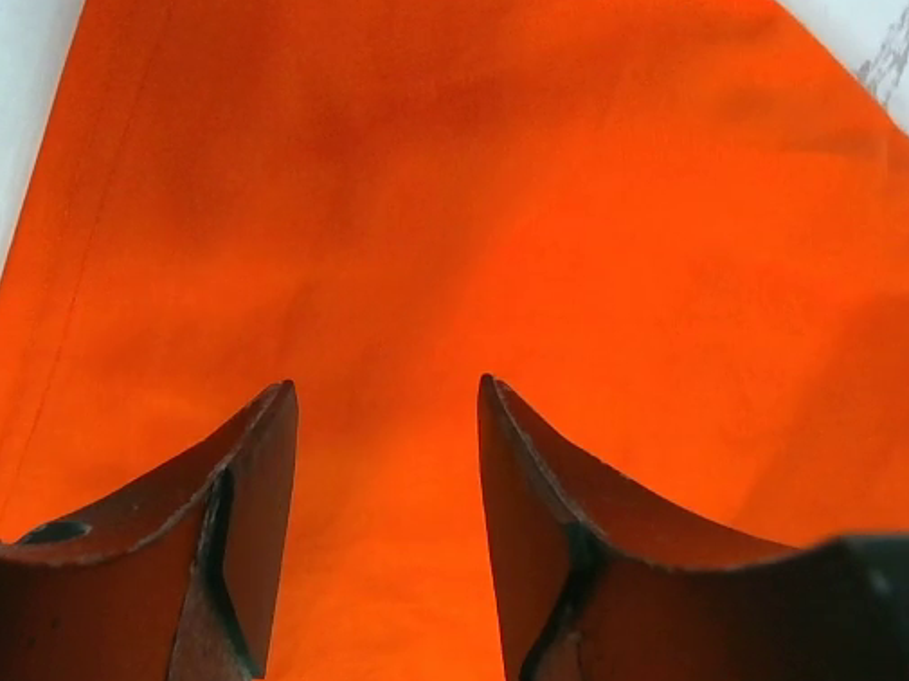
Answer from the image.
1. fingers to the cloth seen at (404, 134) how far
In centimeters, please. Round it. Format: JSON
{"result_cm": 7}
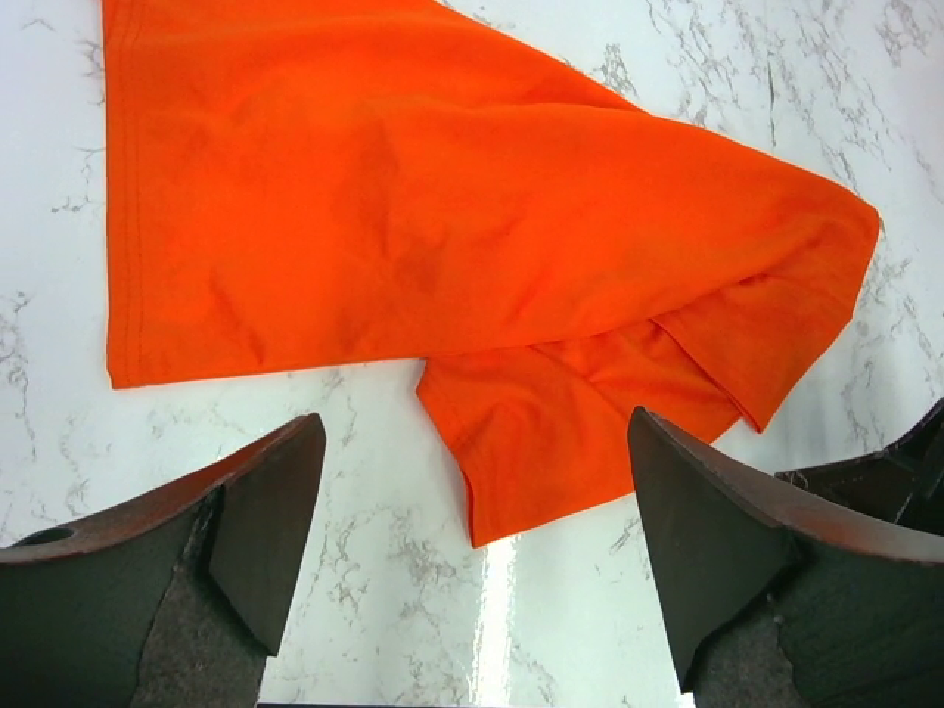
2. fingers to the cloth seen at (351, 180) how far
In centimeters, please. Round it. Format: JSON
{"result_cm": 27}
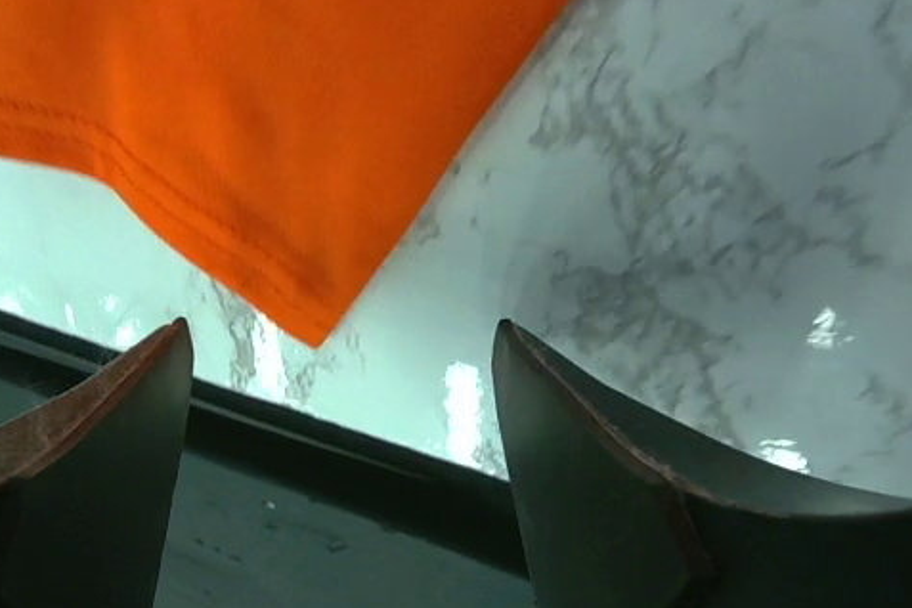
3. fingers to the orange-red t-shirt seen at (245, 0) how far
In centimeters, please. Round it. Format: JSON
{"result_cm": 7}
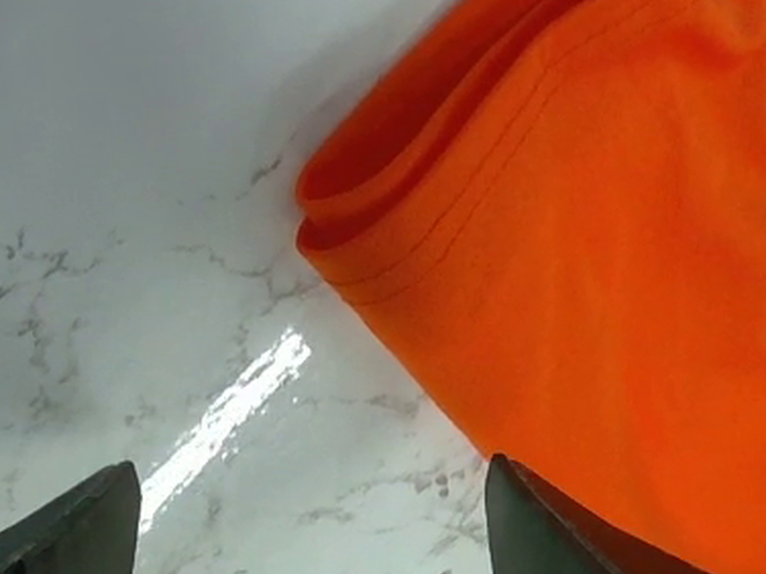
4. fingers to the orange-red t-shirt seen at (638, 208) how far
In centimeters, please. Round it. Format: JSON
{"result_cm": 11}
